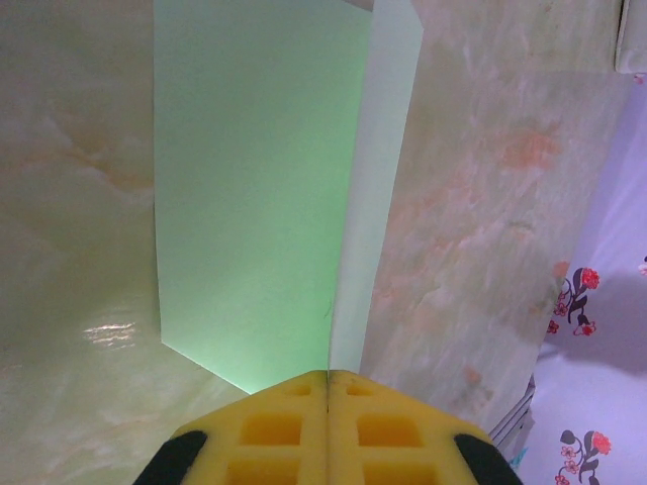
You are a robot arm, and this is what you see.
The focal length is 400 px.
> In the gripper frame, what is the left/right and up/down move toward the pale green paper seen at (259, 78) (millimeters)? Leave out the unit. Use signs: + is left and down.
[+16, -61]
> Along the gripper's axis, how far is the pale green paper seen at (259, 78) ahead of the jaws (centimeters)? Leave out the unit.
2.9
